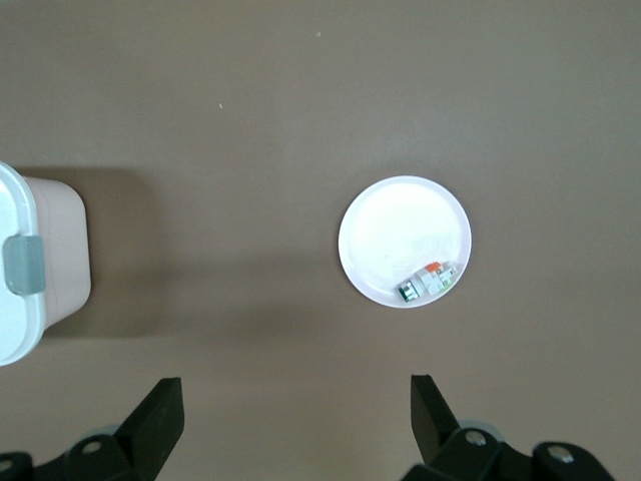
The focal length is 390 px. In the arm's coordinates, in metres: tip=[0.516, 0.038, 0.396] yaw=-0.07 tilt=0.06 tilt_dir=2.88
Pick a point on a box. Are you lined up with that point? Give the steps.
Box: at (20, 312)
Where the gripper would land: (329, 254)
Gap right in the image ≈ -0.338 m
Gap up in the image ≈ -0.042 m
Image right, in the arm's axes = (cos(yaw), sin(yaw)) = (cos(-0.07), sin(-0.07)) = (0.998, -0.070)
Image up, in the arm's axes = (-sin(yaw), cos(yaw)) = (0.070, 0.998)
Move = gap right * image right + gap up * image up = -0.338 * (0.998, -0.070) + (-0.042) * (0.070, 0.998) = (-0.340, -0.018) m
New position = tip + move = (0.516, 0.038) + (-0.340, -0.018) = (0.176, 0.020) m
Distance to move = sqrt((-0.340)^2 + (-0.018)^2) = 0.340 m
Lined up (within 0.02 m)? 0.340 >= 0.02, so no
